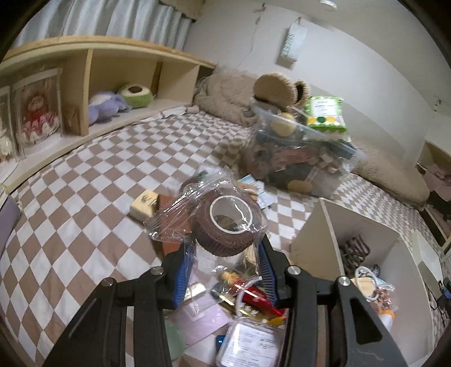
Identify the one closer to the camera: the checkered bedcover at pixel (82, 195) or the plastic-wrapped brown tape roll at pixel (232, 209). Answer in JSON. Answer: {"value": "plastic-wrapped brown tape roll"}
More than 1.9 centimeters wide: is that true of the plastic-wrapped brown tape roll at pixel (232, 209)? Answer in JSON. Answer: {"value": true}
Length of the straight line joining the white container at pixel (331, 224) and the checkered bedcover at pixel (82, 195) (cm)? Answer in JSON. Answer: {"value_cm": 40}
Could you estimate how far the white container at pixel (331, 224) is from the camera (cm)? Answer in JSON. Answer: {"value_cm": 20}
